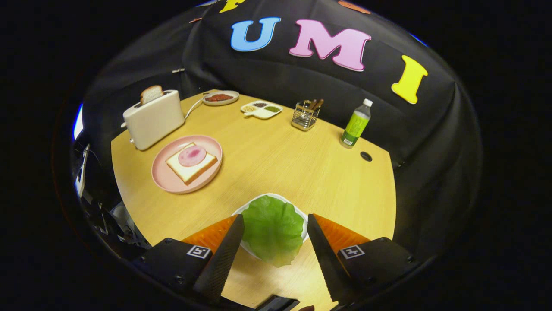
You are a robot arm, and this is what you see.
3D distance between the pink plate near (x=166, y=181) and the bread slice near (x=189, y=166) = 0.08 metres
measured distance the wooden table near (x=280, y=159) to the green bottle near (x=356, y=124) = 0.30 metres
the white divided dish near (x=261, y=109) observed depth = 0.58 metres
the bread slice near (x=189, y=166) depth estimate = 0.29 metres
